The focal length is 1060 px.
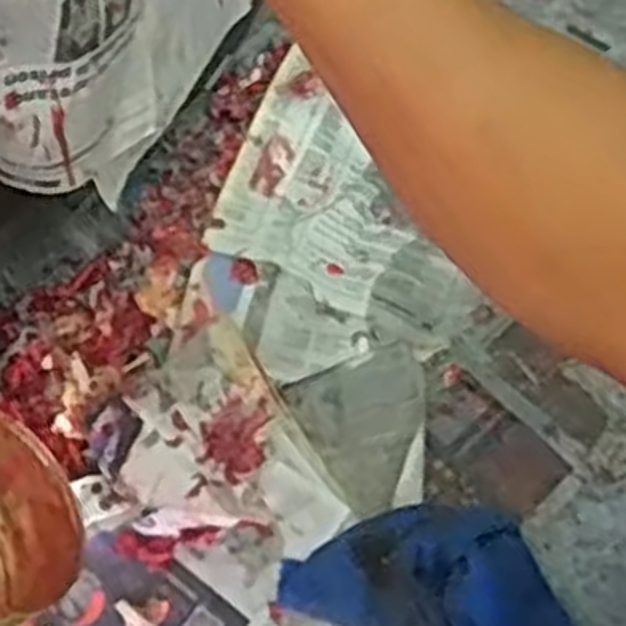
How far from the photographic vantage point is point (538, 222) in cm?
37.8

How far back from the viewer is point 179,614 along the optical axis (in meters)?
0.868

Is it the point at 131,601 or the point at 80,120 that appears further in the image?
the point at 131,601

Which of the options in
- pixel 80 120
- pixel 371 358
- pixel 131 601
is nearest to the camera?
pixel 80 120

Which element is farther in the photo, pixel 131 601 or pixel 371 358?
pixel 371 358

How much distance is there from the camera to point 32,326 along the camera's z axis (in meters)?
0.947

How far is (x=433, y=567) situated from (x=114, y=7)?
1.590ft

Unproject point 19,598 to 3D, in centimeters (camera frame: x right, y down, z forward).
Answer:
(-13.7, 13.2, 49.5)

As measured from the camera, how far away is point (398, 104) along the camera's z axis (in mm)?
372

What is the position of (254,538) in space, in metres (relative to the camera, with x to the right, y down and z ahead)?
(-0.050, 0.182, 0.890)

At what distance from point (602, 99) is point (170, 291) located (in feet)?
2.109

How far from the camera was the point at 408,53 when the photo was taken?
0.363 m

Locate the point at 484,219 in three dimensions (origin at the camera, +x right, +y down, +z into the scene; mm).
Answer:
(59, -34, 383)

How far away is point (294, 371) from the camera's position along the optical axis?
0.955m

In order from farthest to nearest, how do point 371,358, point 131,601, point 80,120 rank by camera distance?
point 371,358 → point 131,601 → point 80,120

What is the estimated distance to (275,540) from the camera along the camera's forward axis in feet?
2.914

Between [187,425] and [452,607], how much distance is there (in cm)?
23.7

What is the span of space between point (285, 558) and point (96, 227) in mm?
362

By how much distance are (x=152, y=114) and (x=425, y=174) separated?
579 millimetres

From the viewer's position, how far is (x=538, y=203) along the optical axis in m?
0.375

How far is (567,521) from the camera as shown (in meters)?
0.931
